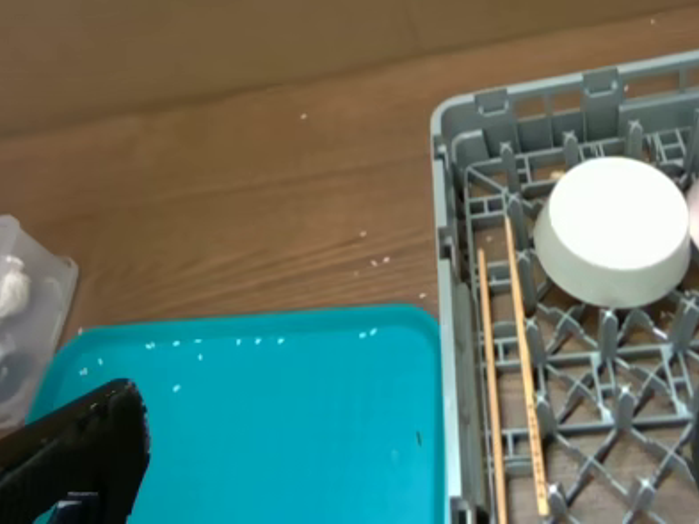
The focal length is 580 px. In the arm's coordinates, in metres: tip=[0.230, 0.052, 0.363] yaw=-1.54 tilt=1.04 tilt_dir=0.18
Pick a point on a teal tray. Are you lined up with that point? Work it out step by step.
Teal tray: pixel (294, 396)
Spot straight below the gripper: below the image
Error right in the image ≈ -0.209 m
Error up in the image ≈ 0.113 m
Image right, in the arm's axes = (cos(yaw), sin(yaw)) = (cos(-1.54), sin(-1.54)) = (0.031, -1.000)
Image up, in the arm's axes = (-sin(yaw), cos(yaw)) = (1.000, 0.031)
Move = error right * image right + error up * image up = -0.209 * (0.031, -1.000) + 0.113 * (1.000, 0.031) = (0.107, 0.213) m
New position = tip + move = (0.230, 0.052) + (0.107, 0.213) = (0.337, 0.265) m
Distance to move = sqrt(0.107^2 + 0.213^2) = 0.238 m
Lined up (within 0.02 m)? 0.238 >= 0.02, so no
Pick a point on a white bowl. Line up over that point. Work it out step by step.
White bowl: pixel (610, 230)
Spot straight below the gripper: below the image
Error right in the image ≈ 0.069 m
Error up in the image ≈ 0.191 m
Image right, in the arm's axes = (cos(yaw), sin(yaw)) = (cos(-1.54), sin(-1.54)) = (0.031, -1.000)
Image up, in the arm's axes = (-sin(yaw), cos(yaw)) = (1.000, 0.031)
Move = error right * image right + error up * image up = 0.069 * (0.031, -1.000) + 0.191 * (1.000, 0.031) = (0.193, -0.063) m
New position = tip + move = (0.230, 0.052) + (0.193, -0.063) = (0.423, -0.011) m
Distance to move = sqrt(0.193^2 + (-0.063)^2) = 0.203 m
Lined up already (within 0.02 m)? 0.203 >= 0.02, so no
